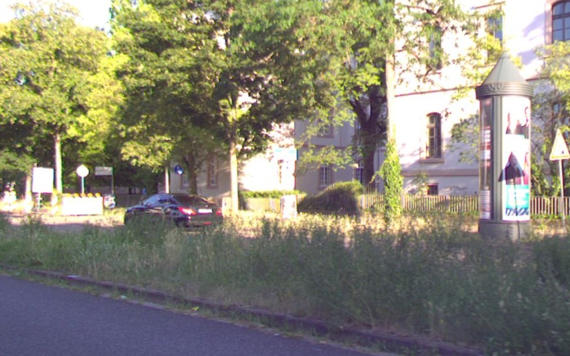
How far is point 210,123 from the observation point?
32467 millimetres

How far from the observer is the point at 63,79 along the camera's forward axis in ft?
166

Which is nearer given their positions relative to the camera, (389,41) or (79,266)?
(79,266)

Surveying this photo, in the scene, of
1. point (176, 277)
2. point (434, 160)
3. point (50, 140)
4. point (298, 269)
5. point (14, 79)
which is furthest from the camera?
point (50, 140)

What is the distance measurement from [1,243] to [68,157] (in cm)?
5096

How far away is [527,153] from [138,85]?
16495 mm

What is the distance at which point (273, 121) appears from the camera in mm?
28432

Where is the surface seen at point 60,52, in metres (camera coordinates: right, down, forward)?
(-17.02, -9.47, 54.64)

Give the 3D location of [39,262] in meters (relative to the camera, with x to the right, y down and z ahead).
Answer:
(-3.81, 1.30, 11.23)

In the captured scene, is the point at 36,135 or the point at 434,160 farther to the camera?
the point at 36,135

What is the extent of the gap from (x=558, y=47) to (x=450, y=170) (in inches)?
373

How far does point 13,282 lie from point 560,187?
1740 cm

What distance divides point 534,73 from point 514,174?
1106 cm

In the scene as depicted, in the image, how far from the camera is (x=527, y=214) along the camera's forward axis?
718 inches

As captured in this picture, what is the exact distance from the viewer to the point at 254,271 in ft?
27.8

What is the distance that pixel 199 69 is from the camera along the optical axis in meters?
28.7

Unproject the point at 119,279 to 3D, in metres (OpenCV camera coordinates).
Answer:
(-2.21, 1.34, 9.52)

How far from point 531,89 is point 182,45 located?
54.1 ft

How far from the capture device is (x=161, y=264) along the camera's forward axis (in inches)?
405

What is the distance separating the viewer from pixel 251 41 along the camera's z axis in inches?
860

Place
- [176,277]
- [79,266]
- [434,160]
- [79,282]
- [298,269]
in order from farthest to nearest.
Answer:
[434,160] → [79,266] → [79,282] → [176,277] → [298,269]

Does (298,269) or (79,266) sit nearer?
(298,269)

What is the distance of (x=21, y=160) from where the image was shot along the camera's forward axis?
56.2 m
